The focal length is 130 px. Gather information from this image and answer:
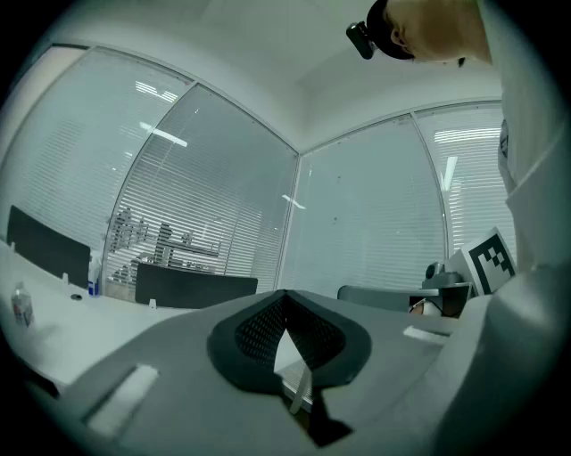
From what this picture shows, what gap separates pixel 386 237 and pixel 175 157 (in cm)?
132.4

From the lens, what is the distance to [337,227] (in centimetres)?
89.9

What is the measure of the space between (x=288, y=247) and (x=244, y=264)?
0.41 meters

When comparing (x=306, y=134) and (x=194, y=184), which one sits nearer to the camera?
(x=194, y=184)

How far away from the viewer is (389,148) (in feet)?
2.45

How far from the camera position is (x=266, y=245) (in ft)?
3.51

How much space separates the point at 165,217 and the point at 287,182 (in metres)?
1.01

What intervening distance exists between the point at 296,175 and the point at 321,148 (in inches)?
14.60

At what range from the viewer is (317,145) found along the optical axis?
3.989 ft

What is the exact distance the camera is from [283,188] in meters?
1.21

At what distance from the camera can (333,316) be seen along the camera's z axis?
0.197 ft

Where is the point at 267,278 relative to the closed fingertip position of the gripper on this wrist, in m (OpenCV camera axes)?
(-0.162, 0.383, 0.954)

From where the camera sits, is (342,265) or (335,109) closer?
(342,265)

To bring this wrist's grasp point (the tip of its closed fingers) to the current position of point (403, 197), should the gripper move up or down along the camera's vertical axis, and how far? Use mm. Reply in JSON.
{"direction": "up", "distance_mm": 223}

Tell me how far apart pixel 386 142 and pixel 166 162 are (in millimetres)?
1472

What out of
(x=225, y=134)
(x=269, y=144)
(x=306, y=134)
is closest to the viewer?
(x=225, y=134)

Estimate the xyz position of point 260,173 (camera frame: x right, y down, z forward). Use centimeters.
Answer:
(-20.2, -42.8, 104.1)

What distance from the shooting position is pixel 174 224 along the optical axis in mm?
632

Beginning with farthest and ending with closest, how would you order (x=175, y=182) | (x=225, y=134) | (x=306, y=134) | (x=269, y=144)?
(x=306, y=134), (x=269, y=144), (x=225, y=134), (x=175, y=182)

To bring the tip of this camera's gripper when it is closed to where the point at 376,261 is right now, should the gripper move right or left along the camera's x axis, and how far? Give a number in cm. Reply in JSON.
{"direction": "right", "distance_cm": 50.8}

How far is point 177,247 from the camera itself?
63.7 cm

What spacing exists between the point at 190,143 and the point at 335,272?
1254mm

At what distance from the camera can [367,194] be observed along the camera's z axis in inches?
31.74

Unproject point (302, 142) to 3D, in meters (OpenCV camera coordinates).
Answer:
(0.189, -0.984, 1.423)

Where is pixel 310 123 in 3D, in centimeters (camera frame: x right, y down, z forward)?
(30.4, -129.4, 144.1)

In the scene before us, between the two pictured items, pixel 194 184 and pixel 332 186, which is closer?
pixel 194 184

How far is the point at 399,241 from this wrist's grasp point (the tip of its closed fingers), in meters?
0.79
